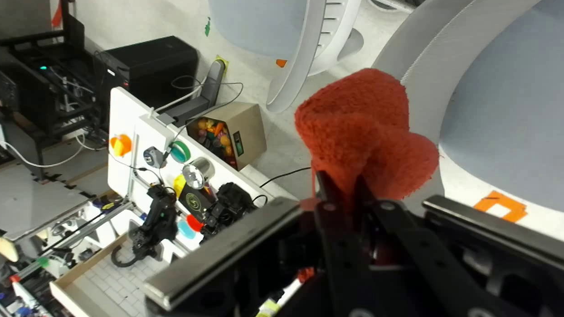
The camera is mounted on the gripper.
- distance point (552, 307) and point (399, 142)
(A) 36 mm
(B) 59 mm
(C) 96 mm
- (C) 96 mm
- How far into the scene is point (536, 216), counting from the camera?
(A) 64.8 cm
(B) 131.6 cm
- (B) 131.6 cm
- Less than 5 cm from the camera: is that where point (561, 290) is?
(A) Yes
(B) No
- (B) No
